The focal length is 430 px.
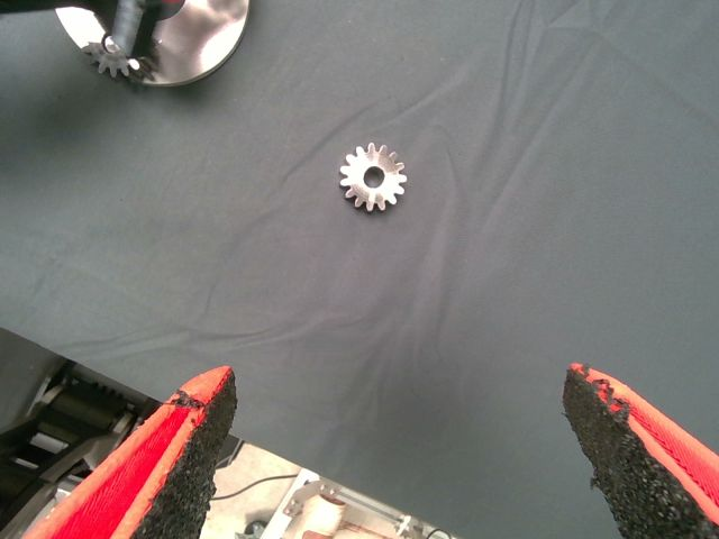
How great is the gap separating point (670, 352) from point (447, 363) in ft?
0.712

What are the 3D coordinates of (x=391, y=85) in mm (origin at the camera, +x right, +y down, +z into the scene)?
(20, -143, 344)

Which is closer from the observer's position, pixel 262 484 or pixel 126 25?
pixel 126 25

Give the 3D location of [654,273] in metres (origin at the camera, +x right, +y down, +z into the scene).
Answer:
(0.265, 0.008, 0.392)

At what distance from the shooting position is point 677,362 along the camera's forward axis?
0.405 meters

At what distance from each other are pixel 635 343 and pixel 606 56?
257 mm

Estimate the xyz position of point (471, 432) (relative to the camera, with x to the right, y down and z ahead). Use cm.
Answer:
(9.6, 15.3, 39.0)

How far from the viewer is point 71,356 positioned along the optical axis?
33.9 centimetres

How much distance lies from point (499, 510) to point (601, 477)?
0.377 metres

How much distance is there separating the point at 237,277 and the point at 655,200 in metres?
0.372

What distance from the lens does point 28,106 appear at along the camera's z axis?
313 mm

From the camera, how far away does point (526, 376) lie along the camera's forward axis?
0.390m

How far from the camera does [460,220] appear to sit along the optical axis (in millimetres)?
365

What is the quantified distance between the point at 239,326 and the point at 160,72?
0.665 ft

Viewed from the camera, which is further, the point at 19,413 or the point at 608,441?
the point at 19,413

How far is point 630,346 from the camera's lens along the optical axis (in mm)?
398

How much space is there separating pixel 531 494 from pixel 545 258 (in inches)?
8.86

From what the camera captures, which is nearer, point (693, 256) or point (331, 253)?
point (331, 253)

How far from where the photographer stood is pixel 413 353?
0.375m

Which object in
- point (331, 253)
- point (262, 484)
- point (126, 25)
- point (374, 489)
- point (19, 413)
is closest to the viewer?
point (126, 25)

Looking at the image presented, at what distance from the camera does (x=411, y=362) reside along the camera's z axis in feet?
1.232

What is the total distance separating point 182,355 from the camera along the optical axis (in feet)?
1.151

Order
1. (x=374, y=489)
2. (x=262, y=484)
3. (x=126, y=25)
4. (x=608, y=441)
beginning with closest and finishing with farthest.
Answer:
(x=608, y=441) → (x=126, y=25) → (x=374, y=489) → (x=262, y=484)
